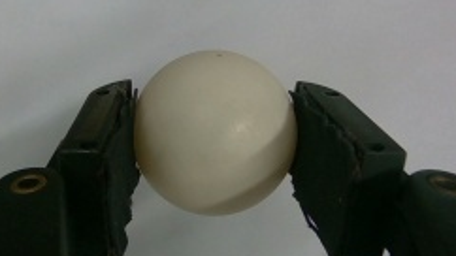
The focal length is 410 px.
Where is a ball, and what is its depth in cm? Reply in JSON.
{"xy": [215, 125], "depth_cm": 8.5}
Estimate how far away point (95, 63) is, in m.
0.181
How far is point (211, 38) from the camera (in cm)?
18.7
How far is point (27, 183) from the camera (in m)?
0.073
